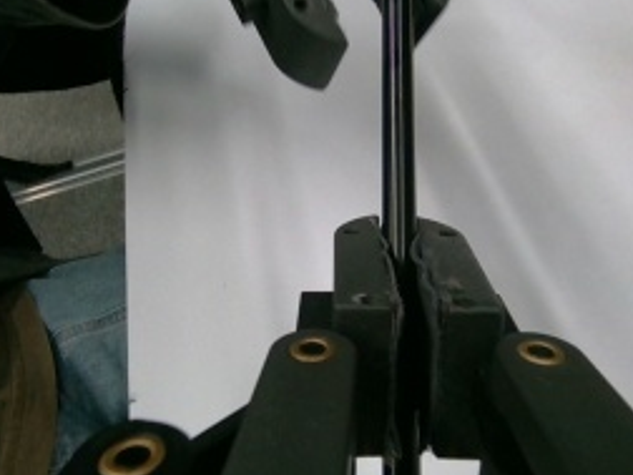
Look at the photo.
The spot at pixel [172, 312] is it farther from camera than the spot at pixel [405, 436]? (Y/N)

Y

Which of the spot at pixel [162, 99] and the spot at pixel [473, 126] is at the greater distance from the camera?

When the spot at pixel [162, 99] and the spot at pixel [473, 126] are compared by camera distance, the farther is the spot at pixel [162, 99].

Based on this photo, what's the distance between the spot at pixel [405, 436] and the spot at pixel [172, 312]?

The estimated distance from the spot at pixel [172, 312] to the spot at pixel [405, 436] is 6.9 inches.

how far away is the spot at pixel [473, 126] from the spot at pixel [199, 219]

Between the spot at pixel [199, 219] and the spot at pixel [473, 126], the distance is 5.5 inches.

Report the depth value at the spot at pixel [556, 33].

Measured from the camera, the spot at pixel [556, 33] is 11.2 inches away.

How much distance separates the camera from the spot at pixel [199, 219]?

In camera coordinates, the spot at pixel [199, 219] has a depth of 10.6 inches.

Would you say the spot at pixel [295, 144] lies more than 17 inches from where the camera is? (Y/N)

N

